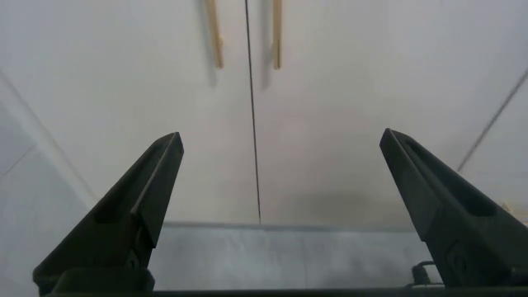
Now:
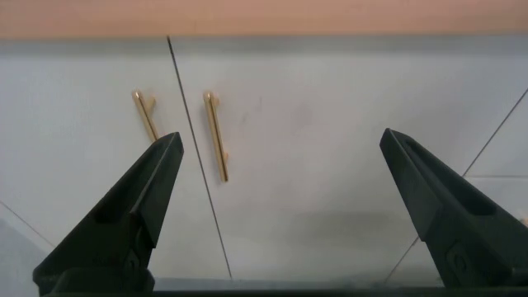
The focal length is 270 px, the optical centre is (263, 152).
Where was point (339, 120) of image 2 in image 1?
out of view
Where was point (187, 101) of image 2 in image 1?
out of view
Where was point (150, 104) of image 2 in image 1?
out of view
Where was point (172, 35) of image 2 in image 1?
out of view
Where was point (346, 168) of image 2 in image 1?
[404, 57]
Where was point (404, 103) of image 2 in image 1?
out of view
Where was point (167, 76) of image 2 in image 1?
out of view
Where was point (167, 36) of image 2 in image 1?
out of view
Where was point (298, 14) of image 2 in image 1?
out of view
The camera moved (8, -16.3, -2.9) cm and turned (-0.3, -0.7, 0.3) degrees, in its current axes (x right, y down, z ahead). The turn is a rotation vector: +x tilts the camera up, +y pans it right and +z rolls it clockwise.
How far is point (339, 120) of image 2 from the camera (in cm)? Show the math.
Match in image 1: out of view, so can't triangulate
Depth ≈ 34.0 cm
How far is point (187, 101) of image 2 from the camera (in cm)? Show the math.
Match in image 1: out of view, so can't triangulate
Depth ≈ 32.3 cm
